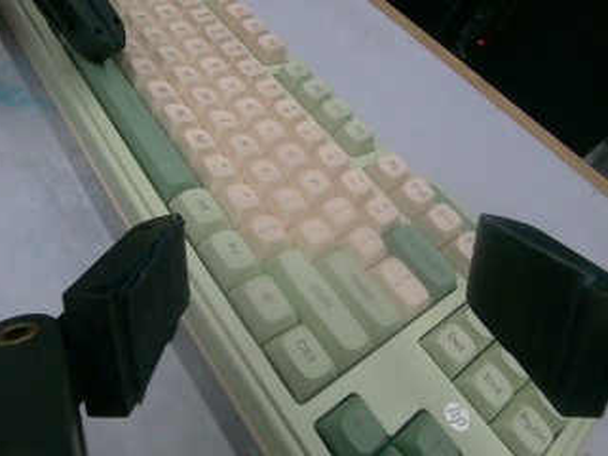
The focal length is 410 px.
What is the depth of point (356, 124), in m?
0.228
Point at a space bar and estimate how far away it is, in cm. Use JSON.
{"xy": [171, 177], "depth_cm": 17.1}
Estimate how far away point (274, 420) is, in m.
0.133
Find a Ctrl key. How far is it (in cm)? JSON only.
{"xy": [301, 360], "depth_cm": 13.9}
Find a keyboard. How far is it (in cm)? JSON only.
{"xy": [360, 361], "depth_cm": 15.1}
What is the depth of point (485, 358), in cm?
16.4
